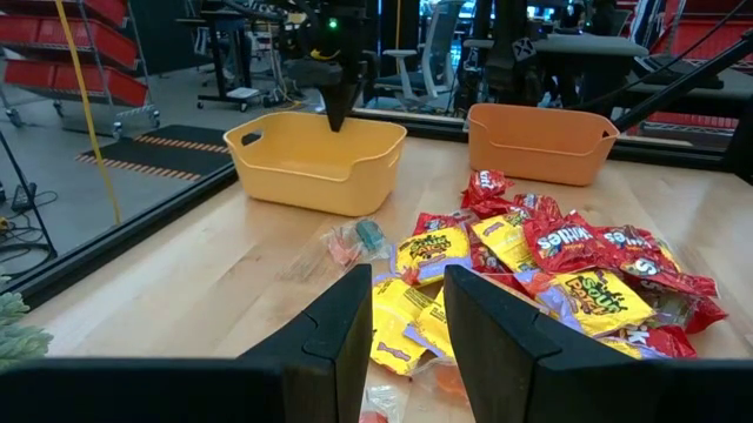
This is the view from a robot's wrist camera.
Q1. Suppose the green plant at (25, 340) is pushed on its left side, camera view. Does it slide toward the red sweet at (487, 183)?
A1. yes

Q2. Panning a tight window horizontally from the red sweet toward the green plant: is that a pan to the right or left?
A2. left

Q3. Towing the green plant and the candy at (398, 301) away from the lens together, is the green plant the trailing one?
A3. yes

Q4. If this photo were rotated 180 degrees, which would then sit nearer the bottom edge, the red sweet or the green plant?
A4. the red sweet

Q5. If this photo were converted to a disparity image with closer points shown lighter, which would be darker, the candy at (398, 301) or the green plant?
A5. the candy

